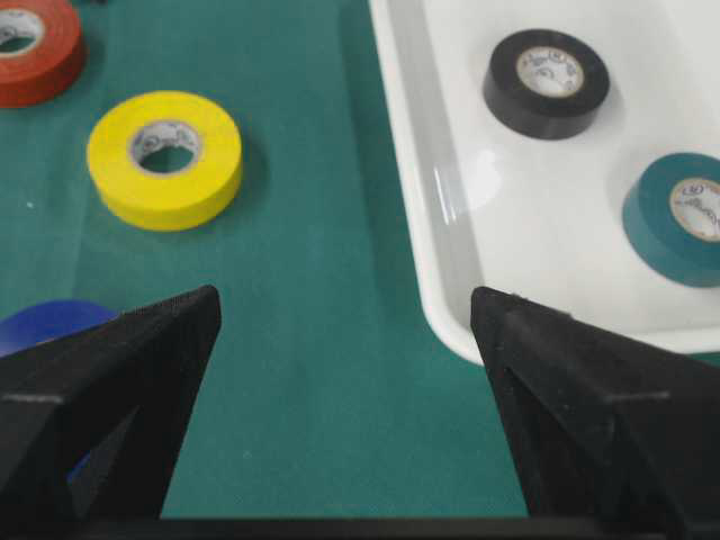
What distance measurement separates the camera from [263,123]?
15.47 inches

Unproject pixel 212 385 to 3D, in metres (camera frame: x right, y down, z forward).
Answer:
(-0.063, 0.046, 0.321)

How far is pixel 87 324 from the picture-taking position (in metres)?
0.310

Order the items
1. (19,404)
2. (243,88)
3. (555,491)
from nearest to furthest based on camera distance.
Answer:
(19,404) < (555,491) < (243,88)

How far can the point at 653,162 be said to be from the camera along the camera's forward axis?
37.8cm

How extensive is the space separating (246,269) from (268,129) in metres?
0.086

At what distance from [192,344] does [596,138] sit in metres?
0.328

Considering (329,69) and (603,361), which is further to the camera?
(329,69)

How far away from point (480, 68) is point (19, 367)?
371 millimetres

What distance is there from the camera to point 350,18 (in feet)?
1.432

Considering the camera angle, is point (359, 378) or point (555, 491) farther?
point (359, 378)

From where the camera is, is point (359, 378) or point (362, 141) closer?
point (359, 378)

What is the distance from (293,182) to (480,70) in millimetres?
136

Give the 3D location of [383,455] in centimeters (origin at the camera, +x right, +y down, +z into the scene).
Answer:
(1.2, 7.4, 31.1)

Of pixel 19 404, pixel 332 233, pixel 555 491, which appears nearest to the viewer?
pixel 19 404

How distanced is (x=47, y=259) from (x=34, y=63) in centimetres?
10.8

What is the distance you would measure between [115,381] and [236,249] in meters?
0.254

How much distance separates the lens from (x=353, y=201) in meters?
0.373

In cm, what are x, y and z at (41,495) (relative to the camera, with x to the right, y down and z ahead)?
(-3.7, 2.5, 8.5)

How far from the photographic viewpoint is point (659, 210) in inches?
14.25

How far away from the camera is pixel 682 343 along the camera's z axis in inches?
12.04

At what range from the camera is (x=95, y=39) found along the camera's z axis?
411mm

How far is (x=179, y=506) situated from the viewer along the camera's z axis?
0.967 ft
